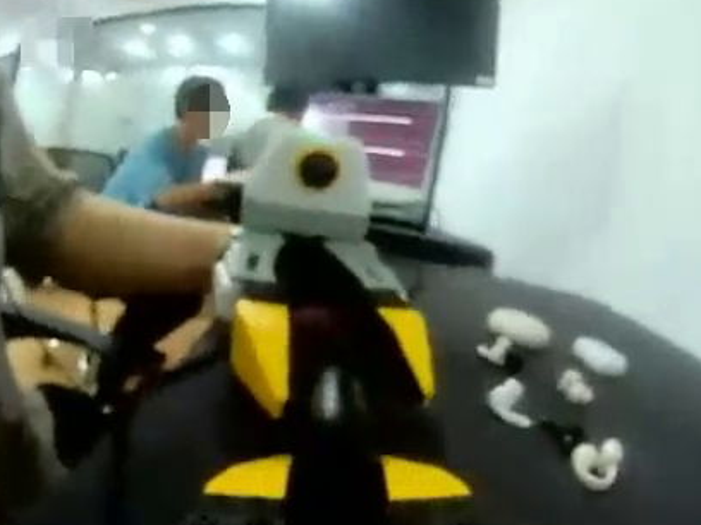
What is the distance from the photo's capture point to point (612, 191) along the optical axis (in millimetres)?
707

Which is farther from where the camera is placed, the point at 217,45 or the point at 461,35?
the point at 217,45

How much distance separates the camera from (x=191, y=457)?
0.377 feet

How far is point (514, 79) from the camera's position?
1303 millimetres

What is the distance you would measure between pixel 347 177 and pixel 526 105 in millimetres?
1330

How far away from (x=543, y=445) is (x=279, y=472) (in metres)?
0.146

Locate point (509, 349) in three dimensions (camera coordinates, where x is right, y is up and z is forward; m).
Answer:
(0.126, -0.066, 0.263)

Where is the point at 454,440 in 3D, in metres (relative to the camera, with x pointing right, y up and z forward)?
(0.051, -0.085, 0.157)

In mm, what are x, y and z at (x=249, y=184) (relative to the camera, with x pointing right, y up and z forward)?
(-57, 46, 202)

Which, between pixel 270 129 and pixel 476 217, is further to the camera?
pixel 476 217

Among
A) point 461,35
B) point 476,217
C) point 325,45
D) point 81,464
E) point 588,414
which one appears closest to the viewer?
point 81,464

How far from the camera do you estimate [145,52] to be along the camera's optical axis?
243.2 cm

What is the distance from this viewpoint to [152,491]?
0.301 ft

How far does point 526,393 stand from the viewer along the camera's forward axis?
0.705ft

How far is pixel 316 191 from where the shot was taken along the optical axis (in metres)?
0.206

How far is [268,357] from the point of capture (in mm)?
118

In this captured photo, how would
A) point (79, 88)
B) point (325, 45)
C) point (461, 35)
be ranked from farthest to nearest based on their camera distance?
point (79, 88) > point (325, 45) > point (461, 35)

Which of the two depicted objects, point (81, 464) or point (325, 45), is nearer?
point (81, 464)

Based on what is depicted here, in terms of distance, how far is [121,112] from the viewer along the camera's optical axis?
2545 mm

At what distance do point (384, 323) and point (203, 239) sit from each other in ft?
0.680

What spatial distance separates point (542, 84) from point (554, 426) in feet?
4.295

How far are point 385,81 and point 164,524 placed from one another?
0.832m

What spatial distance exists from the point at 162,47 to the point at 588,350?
343.5 centimetres
